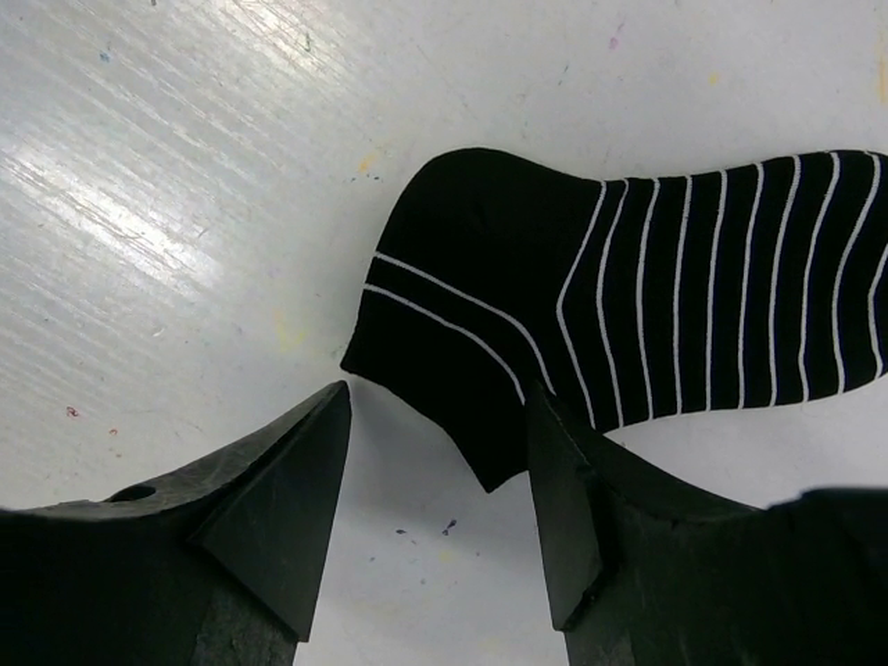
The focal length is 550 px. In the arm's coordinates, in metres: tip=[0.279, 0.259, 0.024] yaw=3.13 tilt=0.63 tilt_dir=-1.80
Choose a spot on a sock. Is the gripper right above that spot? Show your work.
Sock: at (719, 290)
Going straight down, the gripper lands at: (431, 382)
Offset right in the picture ≈ 0.089 m
Offset up in the picture ≈ 0.025 m
Picture right, in the arm's axes = (cos(yaw), sin(yaw)) = (cos(3.13), sin(3.13)) = (-1.000, 0.012)
Picture up, in the arm's axes = (-sin(yaw), cos(yaw)) = (-0.012, -1.000)
Move = offset right · picture right + offset up · picture up = 0.089 · (-1.000, 0.012) + 0.025 · (-0.012, -1.000) = (-0.089, -0.024) m
Goal = tip + move = (0.279, 0.259) + (-0.089, -0.024) = (0.190, 0.235) m
Length of the move = √((-0.089)² + (-0.024)²) = 0.092 m
Lined up (within 0.02 m)? 0.092 ≥ 0.02, so no
